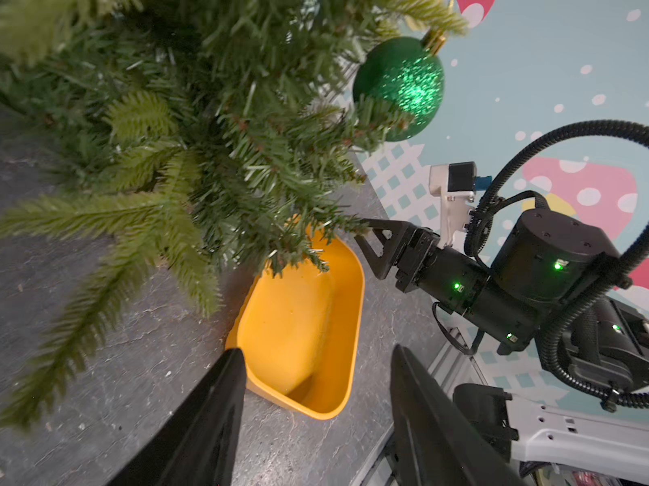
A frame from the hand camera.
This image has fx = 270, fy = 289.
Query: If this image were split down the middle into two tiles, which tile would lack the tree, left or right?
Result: right
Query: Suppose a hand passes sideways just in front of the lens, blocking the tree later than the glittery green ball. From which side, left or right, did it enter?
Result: right
